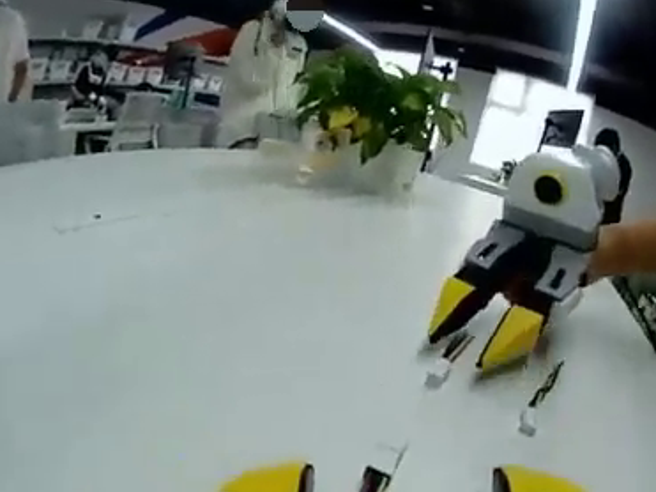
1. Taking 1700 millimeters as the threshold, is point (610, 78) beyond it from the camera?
Yes
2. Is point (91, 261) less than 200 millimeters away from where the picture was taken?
No
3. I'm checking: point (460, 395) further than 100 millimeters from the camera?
Yes
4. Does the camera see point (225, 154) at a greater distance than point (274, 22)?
No
